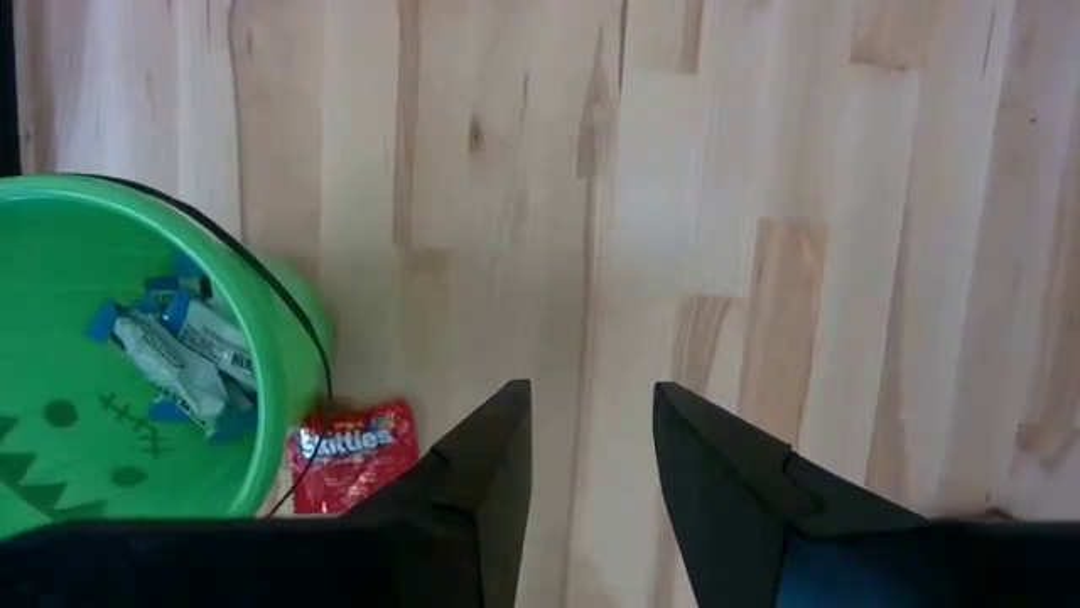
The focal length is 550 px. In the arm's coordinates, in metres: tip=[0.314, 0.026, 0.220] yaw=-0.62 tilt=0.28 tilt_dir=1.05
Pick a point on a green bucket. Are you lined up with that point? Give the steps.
Green bucket: pixel (68, 220)
Spot straight below the gripper: (574, 315)
Offset right in the picture ~ -0.210 m
Offset up in the picture ~ 0.049 m
Picture right, in the arm's axes = (cos(yaw), sin(yaw)) = (cos(-0.62), sin(-0.62)) = (0.814, -0.581)
Picture up, in the arm's axes = (-sin(yaw), cos(yaw)) = (0.581, 0.814)
Move = offset right * picture right + offset up * picture up = -0.210 * (0.814, -0.581) + 0.049 * (0.581, 0.814) = (-0.142, 0.162) m
New position = tip + move = (0.314, 0.026) + (-0.142, 0.162) = (0.172, 0.188) m
Length of the move = sqrt((-0.142)**2 + 0.162**2) = 0.215 m
Lined up (within 0.02 m)? 0.215 >= 0.02, so no
